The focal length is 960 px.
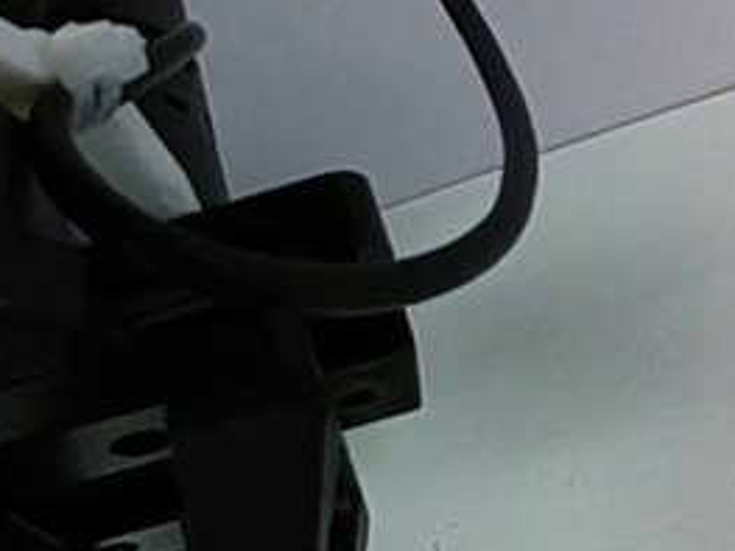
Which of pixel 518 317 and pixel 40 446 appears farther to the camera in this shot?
pixel 518 317

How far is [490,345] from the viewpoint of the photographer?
53.7cm

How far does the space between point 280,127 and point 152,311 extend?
1.580 ft

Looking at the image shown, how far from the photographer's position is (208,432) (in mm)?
118

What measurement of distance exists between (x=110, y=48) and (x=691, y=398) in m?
0.419

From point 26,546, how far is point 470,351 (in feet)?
1.368

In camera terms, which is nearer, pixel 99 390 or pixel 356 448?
pixel 99 390

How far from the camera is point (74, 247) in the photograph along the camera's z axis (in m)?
0.093

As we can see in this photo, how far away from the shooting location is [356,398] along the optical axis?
15.8cm

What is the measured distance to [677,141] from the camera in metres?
0.588

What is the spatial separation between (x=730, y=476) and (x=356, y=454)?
0.665 feet

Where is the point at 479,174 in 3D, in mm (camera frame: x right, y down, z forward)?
(74, -67, 635)

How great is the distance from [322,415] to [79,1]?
93 mm

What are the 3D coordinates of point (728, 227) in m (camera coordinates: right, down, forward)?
(0.205, -0.029, 0.524)

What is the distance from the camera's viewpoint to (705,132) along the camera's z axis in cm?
58.2

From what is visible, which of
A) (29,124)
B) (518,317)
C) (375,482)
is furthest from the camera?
(518,317)

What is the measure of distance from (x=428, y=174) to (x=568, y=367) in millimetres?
185

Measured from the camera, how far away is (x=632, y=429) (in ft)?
1.522

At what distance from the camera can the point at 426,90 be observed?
1.930ft

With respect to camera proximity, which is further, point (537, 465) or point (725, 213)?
point (725, 213)

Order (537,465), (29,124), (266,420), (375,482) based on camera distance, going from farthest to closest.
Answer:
(375,482) > (537,465) > (266,420) > (29,124)

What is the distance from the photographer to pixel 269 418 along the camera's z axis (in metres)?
0.118

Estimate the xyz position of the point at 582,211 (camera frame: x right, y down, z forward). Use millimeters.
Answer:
(131, -40, 579)
